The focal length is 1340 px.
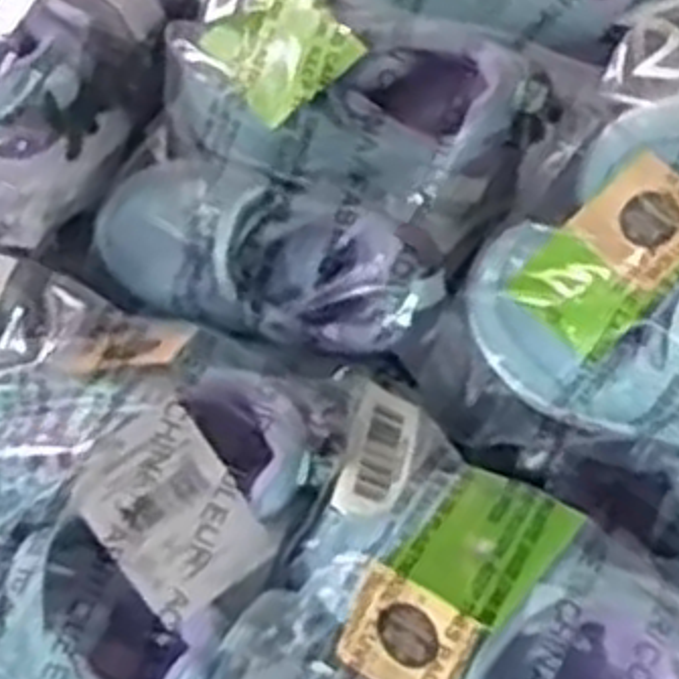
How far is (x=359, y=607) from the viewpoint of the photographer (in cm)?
45.8

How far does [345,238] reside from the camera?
0.535 m

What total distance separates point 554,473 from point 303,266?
0.136m

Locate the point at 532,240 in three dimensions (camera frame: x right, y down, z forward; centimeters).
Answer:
(7.7, -4.0, 52.8)

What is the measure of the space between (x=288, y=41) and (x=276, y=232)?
7.7 cm

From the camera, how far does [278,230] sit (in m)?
0.540

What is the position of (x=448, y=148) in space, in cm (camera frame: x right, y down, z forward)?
(4.4, -7.6, 53.0)

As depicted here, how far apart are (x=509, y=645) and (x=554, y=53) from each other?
0.264 meters

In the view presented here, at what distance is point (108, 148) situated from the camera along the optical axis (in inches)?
23.22

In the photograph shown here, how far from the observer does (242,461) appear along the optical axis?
506mm

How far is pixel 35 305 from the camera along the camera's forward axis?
550mm

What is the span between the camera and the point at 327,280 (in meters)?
0.537

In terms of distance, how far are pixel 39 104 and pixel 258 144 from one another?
0.096 m

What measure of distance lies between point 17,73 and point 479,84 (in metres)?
0.190

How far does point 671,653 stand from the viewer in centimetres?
45.3

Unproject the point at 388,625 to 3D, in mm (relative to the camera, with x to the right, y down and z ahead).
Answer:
(17, 97, 467)

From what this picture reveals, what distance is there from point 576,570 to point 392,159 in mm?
176

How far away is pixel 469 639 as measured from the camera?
0.446 meters
